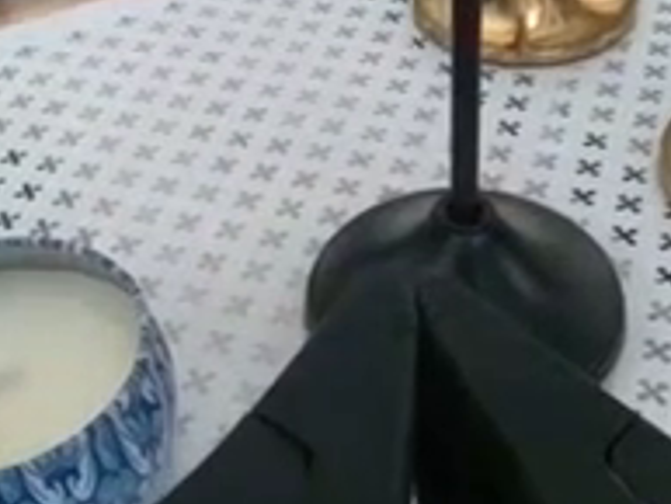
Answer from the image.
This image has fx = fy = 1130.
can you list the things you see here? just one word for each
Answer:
candle, stand, tablecloth, gripper
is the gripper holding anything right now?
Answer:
it doesn't look like it's holding anything, though its fingers are in front of the black round base.
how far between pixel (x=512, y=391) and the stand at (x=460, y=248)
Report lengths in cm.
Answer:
15.4
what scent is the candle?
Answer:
i can't tell what it smells like from a photo.
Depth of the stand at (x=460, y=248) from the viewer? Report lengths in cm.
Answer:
23.2
